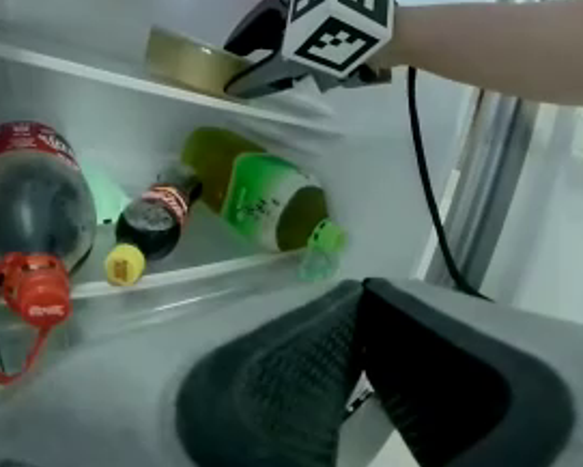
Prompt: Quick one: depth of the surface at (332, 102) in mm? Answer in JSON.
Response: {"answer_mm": 442}

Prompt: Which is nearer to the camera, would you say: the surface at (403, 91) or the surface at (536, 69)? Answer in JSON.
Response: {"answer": "surface at (536, 69)"}

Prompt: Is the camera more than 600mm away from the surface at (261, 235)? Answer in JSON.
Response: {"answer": false}

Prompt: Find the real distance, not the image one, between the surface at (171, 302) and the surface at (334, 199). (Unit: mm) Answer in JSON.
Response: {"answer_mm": 252}

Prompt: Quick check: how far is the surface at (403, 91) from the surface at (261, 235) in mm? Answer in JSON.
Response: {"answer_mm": 257}

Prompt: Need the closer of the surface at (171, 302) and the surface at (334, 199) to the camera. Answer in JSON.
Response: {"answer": "surface at (171, 302)"}

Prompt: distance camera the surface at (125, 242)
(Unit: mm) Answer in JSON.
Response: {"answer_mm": 295}

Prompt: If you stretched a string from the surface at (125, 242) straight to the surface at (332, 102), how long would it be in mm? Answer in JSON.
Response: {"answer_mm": 321}

